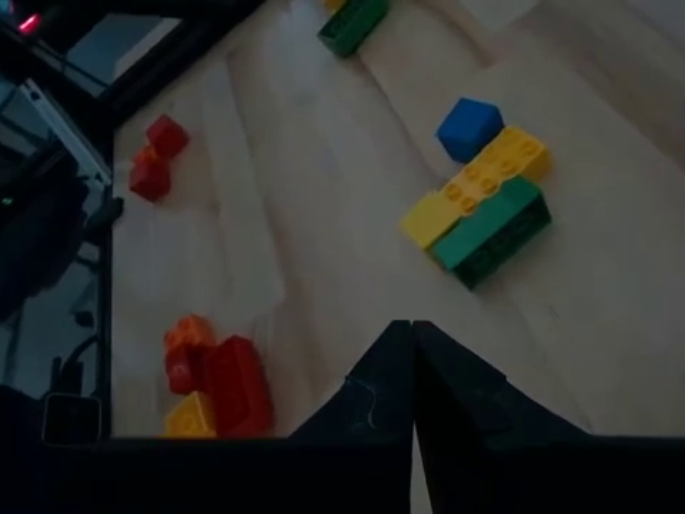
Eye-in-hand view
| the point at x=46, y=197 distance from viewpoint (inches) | 27 |
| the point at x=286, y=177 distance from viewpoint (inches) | 16 |
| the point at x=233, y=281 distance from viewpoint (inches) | 15 |
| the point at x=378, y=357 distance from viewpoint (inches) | 3 |
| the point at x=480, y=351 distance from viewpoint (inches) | 10 |
